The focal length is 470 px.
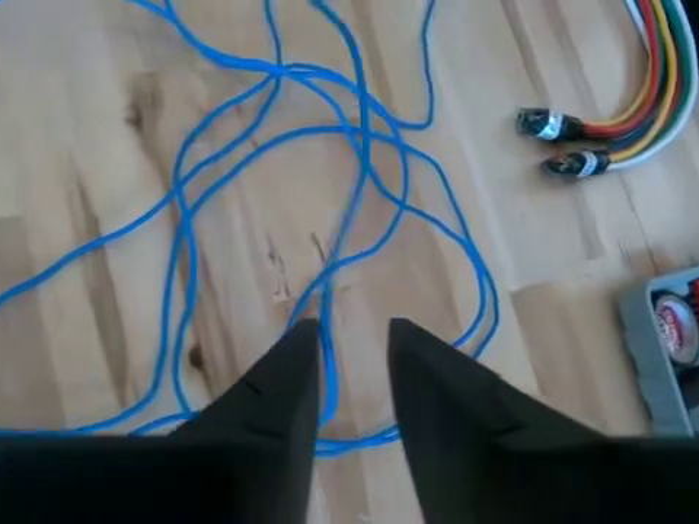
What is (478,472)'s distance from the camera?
2.56 inches

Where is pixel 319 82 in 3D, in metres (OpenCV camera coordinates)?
(-0.016, -0.094, 0.244)

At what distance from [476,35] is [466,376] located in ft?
0.936

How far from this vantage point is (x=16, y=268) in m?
0.168

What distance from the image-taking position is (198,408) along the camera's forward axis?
187 mm

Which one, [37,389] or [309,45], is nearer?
[37,389]

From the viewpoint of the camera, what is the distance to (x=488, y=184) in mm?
280

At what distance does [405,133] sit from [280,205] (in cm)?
8.8

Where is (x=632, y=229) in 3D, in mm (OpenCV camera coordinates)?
(189, -22, 327)

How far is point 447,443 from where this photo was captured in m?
0.074

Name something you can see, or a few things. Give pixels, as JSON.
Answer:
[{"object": "cords", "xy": [348, 219]}]

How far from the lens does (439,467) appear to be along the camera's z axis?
7.8 centimetres

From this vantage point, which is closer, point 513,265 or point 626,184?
point 513,265

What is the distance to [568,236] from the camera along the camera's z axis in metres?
0.300

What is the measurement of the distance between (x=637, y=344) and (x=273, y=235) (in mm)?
224

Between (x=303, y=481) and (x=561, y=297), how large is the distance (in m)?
0.253

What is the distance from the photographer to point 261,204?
216 millimetres

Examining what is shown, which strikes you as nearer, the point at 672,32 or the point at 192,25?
the point at 192,25
